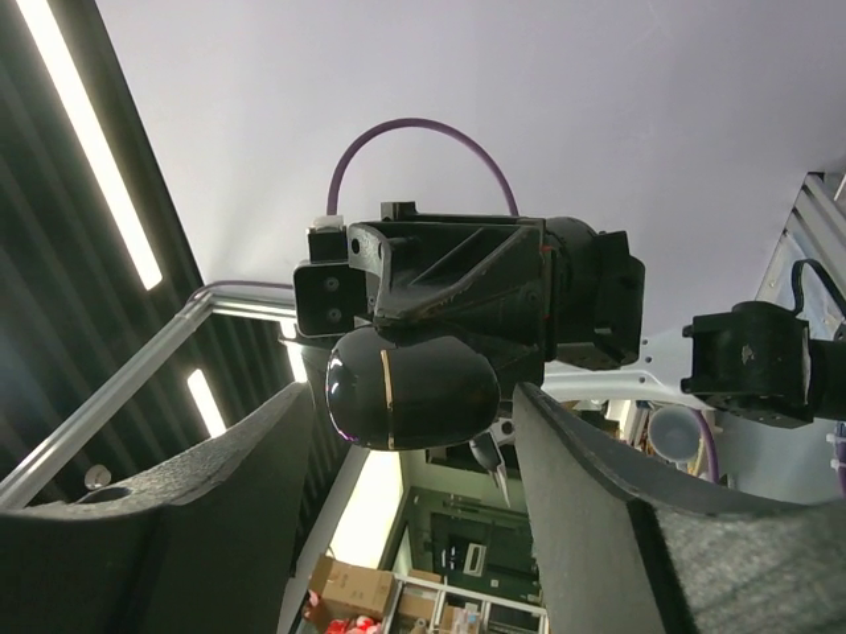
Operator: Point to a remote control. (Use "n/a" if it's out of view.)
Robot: n/a
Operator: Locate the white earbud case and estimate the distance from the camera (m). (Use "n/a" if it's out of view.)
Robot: n/a
Operator: What's the z-distance of the glossy black egg-shaped case from the camera (m)? (Use "n/a" if it's out of view.)
Robot: The camera is 0.124m from the glossy black egg-shaped case.
